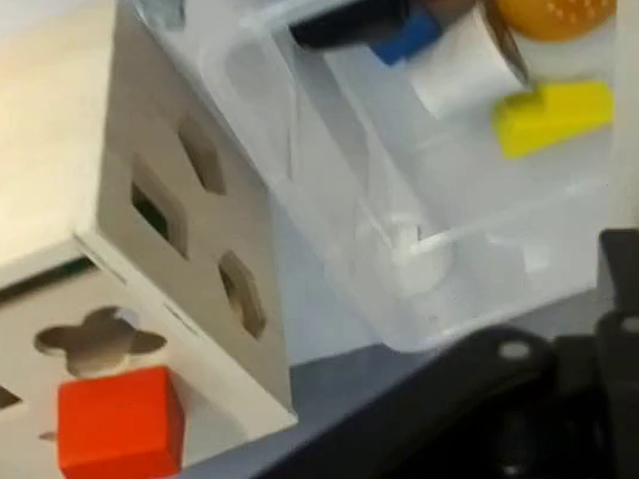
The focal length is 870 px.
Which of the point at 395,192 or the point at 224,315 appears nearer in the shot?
the point at 224,315

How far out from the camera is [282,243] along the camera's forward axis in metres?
0.531

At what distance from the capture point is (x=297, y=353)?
0.614 metres

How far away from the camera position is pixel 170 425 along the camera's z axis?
35.6 cm

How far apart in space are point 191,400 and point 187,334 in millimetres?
48

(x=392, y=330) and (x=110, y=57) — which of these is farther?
(x=392, y=330)

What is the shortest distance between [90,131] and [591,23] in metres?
0.237

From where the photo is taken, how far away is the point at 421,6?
0.385 meters

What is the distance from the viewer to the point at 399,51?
40.5cm

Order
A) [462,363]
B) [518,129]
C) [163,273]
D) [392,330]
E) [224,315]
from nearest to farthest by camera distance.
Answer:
[462,363]
[163,273]
[224,315]
[518,129]
[392,330]

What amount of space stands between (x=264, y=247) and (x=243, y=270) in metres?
0.039

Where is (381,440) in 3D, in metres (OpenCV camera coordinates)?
(0.007, 0.023, 0.103)

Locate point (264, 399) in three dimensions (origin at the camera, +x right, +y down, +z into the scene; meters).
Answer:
(-0.021, 0.066, 0.378)

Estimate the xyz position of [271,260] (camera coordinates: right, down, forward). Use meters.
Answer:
(-0.022, 0.010, 0.445)

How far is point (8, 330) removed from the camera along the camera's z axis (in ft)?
1.114

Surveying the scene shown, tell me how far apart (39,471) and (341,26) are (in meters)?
0.231

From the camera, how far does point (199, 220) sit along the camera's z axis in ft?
1.238

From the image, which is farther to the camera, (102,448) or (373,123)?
(373,123)

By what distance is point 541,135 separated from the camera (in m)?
0.433

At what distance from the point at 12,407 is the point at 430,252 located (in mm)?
257

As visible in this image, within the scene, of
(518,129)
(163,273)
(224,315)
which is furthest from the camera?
(518,129)

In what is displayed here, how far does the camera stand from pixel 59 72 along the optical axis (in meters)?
0.369

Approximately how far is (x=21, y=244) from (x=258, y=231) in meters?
0.152
